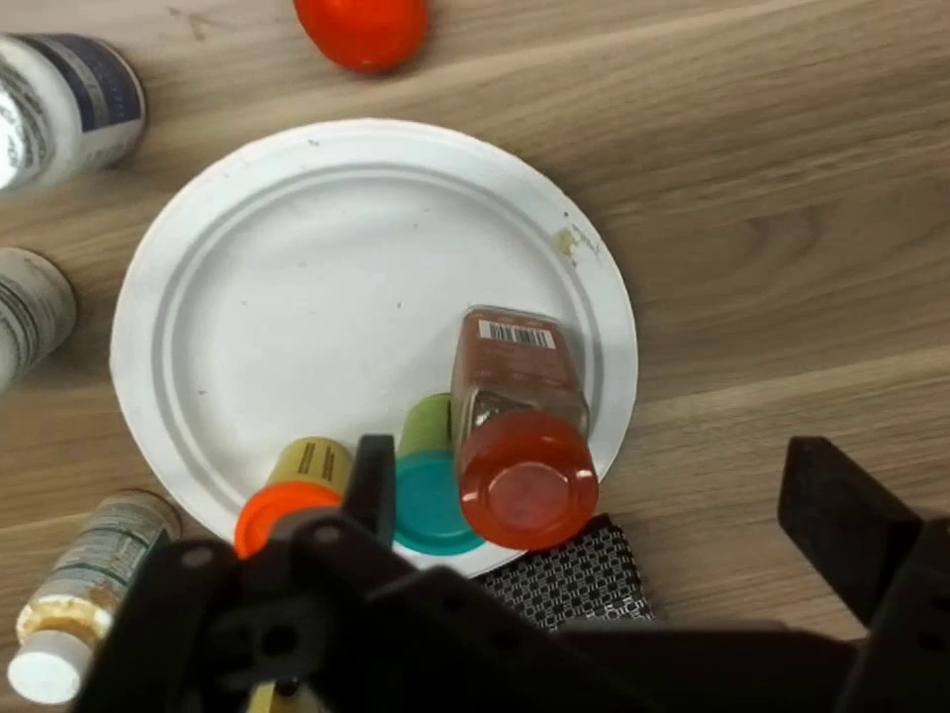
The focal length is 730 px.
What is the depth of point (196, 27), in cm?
26.6
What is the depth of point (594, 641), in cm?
9.4
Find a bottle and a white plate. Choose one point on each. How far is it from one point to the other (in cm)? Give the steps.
Bottle: at (517, 366), depth ≈ 25.6 cm
White plate: at (283, 318), depth ≈ 31.2 cm
Difference across the image ≈ 9.8 cm
Depth difference = 31.2 − 25.6 = 5.6 cm
Straight-line distance = √(difference across the image² + depth difference²) = √(9.8² + 5.6²) = 11.3 cm
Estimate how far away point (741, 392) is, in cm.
33.2
